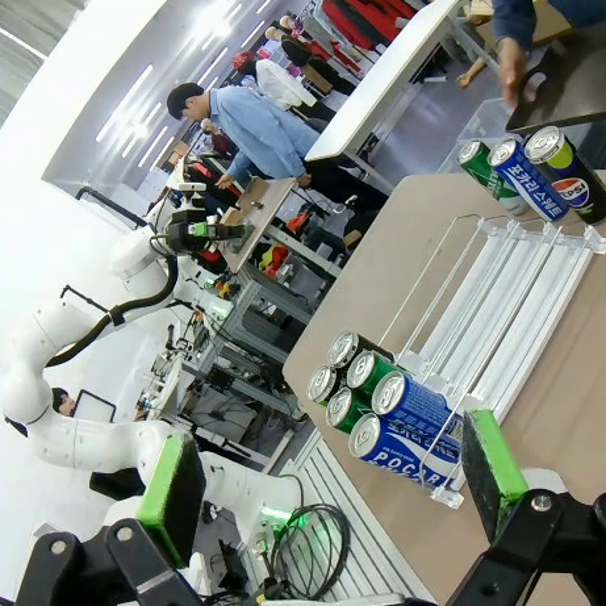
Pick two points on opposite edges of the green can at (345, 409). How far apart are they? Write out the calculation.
True span ≈ 4.9 cm
Edges: (330, 425), (357, 398)
Span in pixels = √((357 - 330)² + (425 - 398)²) = 38 px
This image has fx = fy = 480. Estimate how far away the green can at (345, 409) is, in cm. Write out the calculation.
Distance from the camera = focal length × true span / span in pixels = 480 × 4.9 / 38 = 61.9 cm
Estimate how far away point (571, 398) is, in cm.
48.7
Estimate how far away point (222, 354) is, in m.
2.90
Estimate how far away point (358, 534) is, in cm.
85.0
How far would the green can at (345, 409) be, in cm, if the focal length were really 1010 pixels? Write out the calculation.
Distance from the camera = focal length × true span / span in pixels = 1010 × 4.9 / 38 = 130.2 cm
